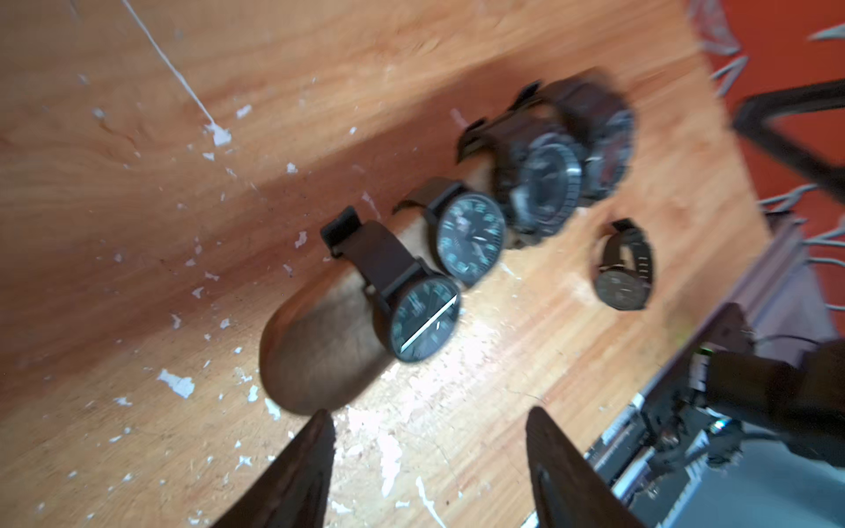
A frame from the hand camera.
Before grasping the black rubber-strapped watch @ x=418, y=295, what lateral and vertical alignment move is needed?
0.2 in left; 0.7 in up.

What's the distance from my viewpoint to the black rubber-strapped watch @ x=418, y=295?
4.9 in.

